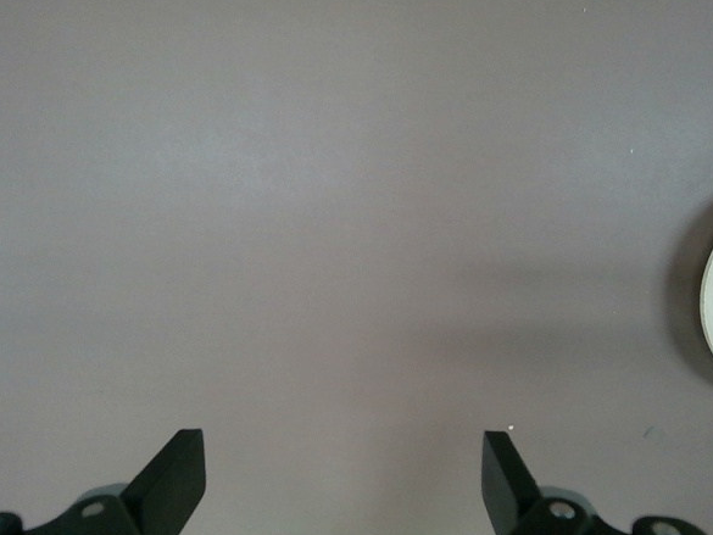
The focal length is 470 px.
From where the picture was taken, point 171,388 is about 66.6 cm away.
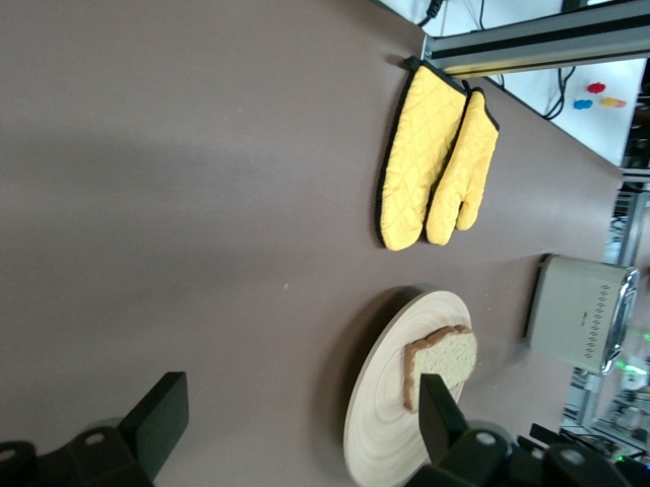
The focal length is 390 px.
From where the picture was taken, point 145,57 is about 28.2 cm away.
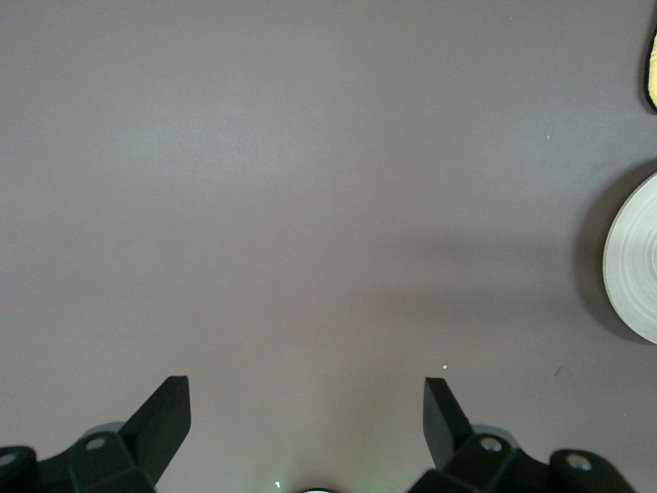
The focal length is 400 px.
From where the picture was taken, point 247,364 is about 66.8 cm away.
